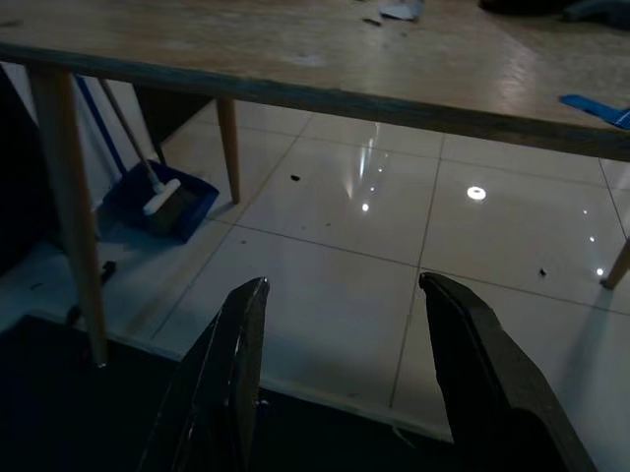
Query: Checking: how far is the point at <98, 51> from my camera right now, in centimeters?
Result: 34.9
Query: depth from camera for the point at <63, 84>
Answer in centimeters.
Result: 50.4
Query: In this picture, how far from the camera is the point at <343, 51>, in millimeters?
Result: 333
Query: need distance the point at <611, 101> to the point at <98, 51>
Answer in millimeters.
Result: 394
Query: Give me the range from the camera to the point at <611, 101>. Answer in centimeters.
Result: 25.7
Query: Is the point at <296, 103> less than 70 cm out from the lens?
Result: yes
